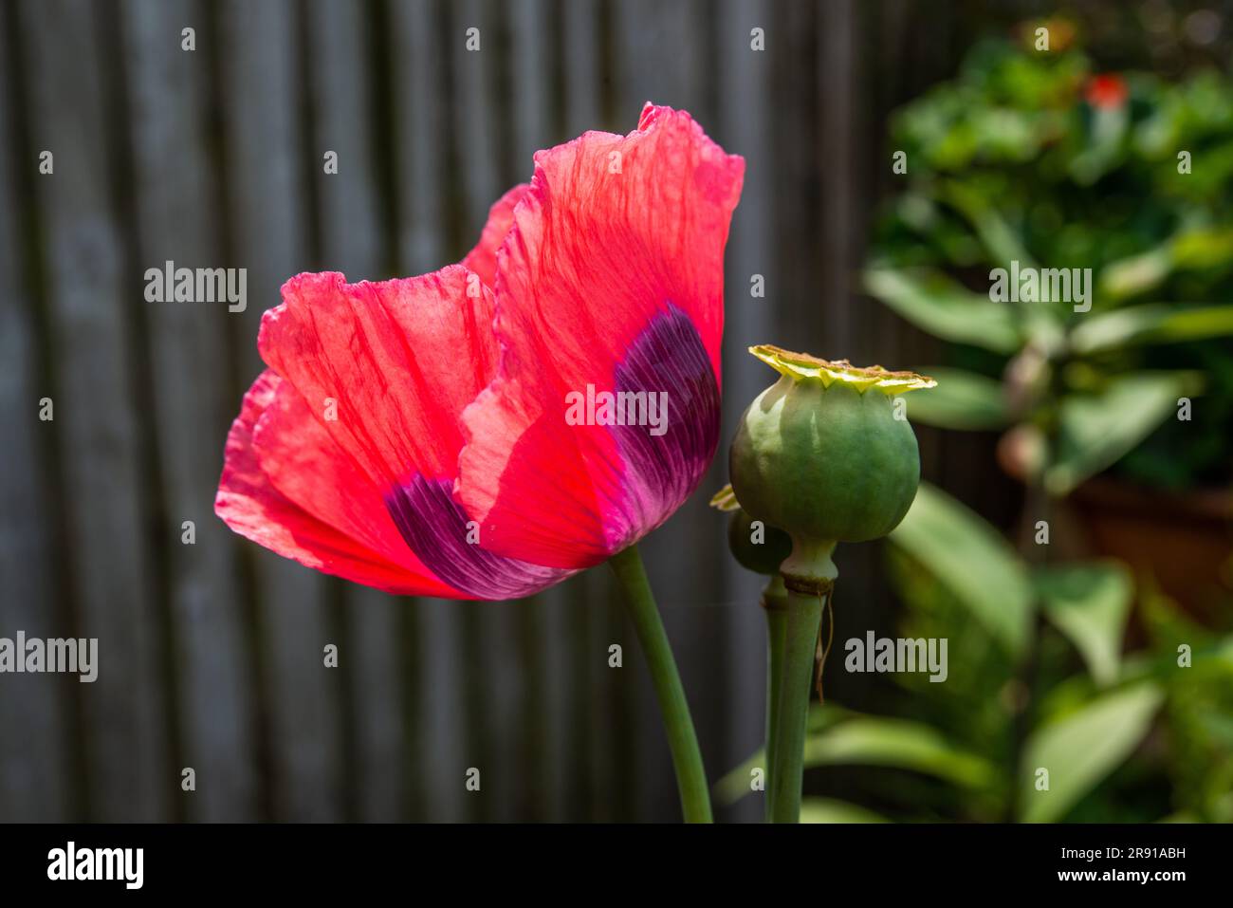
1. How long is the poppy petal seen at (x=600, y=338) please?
9.1 cm
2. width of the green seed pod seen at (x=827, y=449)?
3.7 cm
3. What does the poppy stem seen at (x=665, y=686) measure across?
0.5 cm
